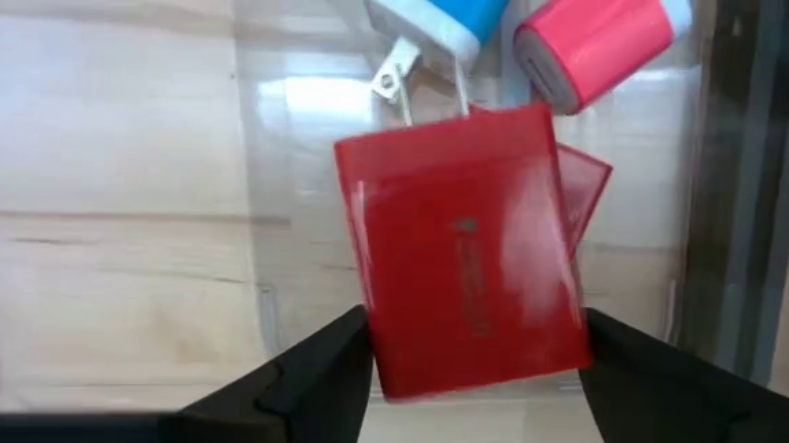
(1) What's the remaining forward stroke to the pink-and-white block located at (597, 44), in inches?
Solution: 0.8 inches
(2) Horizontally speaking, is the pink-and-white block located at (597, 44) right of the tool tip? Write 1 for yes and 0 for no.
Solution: 1
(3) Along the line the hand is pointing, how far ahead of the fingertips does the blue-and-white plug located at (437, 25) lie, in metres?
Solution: 0.016 metres
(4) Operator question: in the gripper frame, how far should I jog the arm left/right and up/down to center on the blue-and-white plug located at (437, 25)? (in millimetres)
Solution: 10 millimetres left / 68 millimetres up
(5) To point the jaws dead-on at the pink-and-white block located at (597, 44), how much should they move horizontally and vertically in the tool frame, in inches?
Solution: 1.1 inches right / 2.5 inches up
